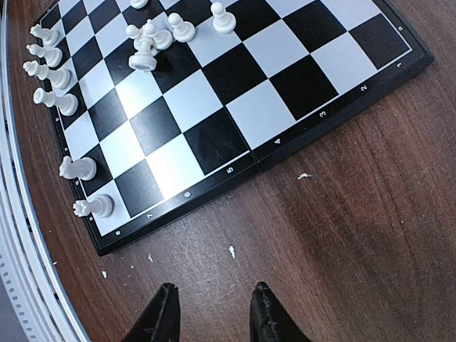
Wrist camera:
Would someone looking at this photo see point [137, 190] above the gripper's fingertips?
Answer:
Yes.
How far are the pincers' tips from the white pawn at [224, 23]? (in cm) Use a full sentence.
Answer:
The Euclidean distance from the gripper fingertips to the white pawn at [224, 23] is 15.7 cm.
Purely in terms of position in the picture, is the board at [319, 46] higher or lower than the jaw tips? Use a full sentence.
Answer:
In the picture, the board at [319, 46] appears higher than the jaw tips.
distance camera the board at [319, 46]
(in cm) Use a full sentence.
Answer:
Measured from the camera, the board at [319, 46] is 14.8 cm away.
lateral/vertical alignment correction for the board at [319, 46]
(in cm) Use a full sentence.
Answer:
The lateral and vertical move bringing the gripper in line with the board at [319, 46] is 6.7 cm right and 8.8 cm up.
